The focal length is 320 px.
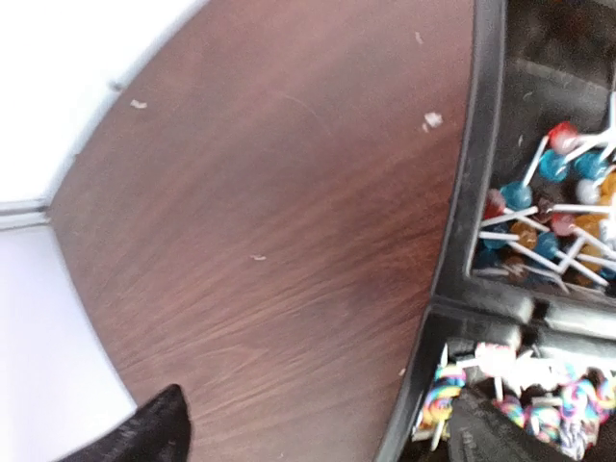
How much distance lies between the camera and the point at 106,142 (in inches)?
9.40

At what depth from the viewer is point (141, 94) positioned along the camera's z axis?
0.218 meters

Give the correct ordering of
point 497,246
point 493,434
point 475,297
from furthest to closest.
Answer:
point 497,246 > point 475,297 > point 493,434

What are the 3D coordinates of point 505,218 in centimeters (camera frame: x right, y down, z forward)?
(9.0, -1.0, 13.5)

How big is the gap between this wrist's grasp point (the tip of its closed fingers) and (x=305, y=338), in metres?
0.103

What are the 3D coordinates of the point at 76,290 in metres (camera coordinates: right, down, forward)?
(-0.262, 0.054, 0.286)

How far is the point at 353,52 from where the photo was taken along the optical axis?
0.162 metres

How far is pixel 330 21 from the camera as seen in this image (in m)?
0.163

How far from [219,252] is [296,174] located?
0.074 metres

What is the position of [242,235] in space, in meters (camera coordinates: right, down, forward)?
(-0.047, -0.003, 0.200)

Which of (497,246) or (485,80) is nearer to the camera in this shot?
(485,80)

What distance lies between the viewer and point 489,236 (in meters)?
0.139

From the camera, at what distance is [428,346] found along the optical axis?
91mm

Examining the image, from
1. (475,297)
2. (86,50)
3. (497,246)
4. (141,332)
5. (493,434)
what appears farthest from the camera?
(141,332)

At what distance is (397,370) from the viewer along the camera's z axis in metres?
0.179

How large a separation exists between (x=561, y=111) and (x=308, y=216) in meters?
0.156

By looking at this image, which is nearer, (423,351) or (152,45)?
(423,351)

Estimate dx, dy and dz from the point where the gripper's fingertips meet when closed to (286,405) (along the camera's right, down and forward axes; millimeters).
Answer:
(-22, 64, 117)

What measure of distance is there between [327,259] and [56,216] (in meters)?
0.321

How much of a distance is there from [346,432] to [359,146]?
18.6 cm

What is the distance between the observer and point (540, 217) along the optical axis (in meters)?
0.132

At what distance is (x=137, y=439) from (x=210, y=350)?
0.167 metres

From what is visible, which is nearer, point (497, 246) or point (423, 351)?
point (423, 351)

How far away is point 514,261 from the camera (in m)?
0.139

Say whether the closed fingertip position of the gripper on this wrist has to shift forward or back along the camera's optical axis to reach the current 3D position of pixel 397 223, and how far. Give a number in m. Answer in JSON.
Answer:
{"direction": "forward", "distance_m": 0.075}

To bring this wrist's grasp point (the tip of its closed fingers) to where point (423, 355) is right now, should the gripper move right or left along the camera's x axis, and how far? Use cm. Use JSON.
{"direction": "right", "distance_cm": 3.2}

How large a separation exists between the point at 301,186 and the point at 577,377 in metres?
0.200
